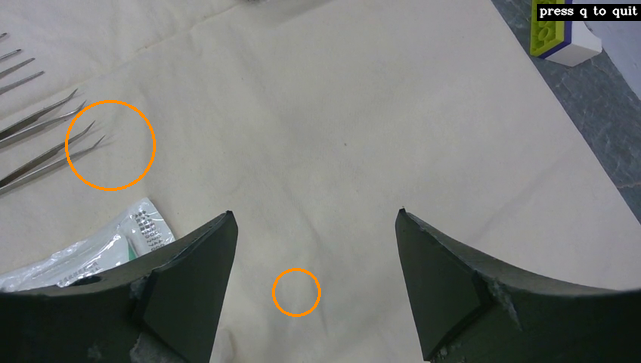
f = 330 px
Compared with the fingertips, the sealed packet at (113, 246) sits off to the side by 15 cm to the left.
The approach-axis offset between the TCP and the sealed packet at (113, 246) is 3 cm.
